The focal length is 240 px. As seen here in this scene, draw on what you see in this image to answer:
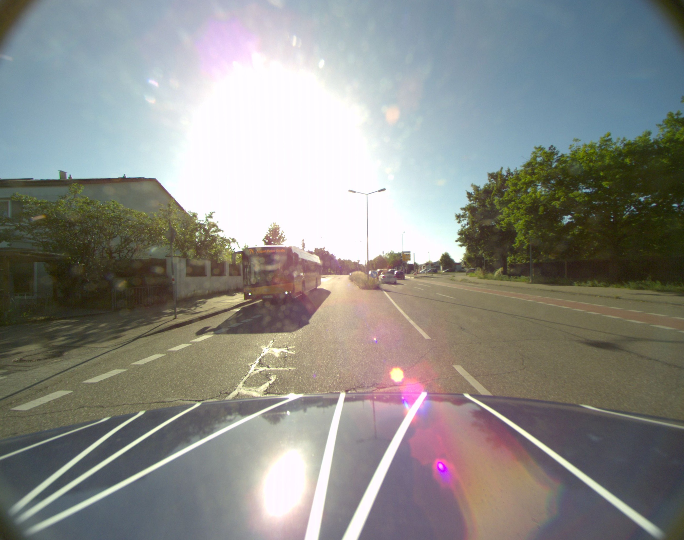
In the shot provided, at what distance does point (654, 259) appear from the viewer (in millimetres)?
15967

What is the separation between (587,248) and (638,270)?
1220 centimetres

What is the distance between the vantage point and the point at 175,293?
480 inches

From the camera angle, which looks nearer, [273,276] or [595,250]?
[273,276]

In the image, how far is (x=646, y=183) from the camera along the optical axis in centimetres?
1492

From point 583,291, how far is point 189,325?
2160 centimetres

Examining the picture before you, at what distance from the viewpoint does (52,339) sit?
635 cm

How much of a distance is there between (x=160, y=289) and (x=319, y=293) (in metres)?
9.73

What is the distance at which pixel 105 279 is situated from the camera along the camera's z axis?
11928 millimetres

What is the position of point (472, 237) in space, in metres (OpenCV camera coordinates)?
(15.66, -4.28, 29.16)

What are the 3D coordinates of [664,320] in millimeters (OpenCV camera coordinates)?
(9936, 1490, 7438)

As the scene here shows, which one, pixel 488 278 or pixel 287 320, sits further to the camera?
pixel 488 278

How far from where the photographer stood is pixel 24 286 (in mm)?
10888

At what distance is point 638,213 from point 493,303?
16.7m

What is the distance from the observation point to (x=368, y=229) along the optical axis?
855 inches

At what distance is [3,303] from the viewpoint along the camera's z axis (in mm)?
7341

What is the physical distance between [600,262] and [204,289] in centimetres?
2969

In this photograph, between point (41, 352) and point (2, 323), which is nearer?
point (41, 352)

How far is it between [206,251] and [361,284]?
1162 cm

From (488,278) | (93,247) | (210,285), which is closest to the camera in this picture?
(93,247)

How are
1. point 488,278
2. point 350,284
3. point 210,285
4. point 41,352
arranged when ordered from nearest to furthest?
point 41,352 → point 210,285 → point 350,284 → point 488,278

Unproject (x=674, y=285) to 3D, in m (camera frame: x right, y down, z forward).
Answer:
(19.40, 0.75, 14.08)

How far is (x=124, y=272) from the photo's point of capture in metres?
12.2
